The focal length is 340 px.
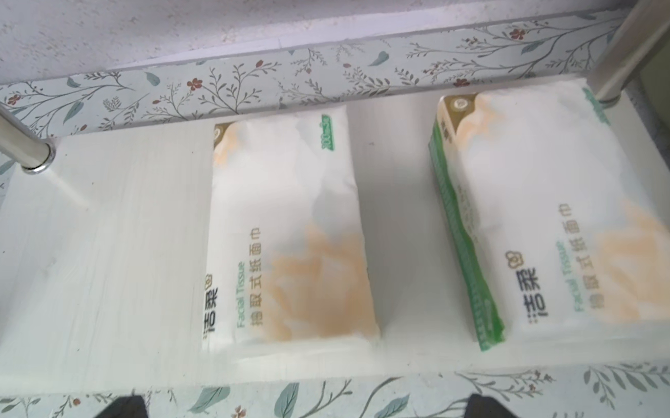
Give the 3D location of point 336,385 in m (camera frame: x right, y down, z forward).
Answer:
(0.000, 0.127, 0.261)

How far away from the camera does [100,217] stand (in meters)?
0.256

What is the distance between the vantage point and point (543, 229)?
0.176 m

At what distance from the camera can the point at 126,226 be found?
25.2 centimetres

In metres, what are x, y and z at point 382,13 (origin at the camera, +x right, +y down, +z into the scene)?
(0.057, -0.225, 0.443)

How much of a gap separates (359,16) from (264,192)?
0.337 meters

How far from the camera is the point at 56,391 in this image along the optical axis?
0.660 feet

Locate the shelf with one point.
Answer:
(116, 251)

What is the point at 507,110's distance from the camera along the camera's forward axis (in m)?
0.210

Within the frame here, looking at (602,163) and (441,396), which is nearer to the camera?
(602,163)

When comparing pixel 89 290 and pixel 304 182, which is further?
pixel 89 290

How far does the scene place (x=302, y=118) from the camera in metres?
0.217

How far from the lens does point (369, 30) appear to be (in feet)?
1.442

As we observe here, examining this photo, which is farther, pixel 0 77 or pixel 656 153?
pixel 0 77

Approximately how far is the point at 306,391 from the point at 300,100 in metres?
0.276

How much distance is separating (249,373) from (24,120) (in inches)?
16.75

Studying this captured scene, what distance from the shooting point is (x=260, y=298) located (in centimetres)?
16.5

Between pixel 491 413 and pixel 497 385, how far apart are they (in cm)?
20.5
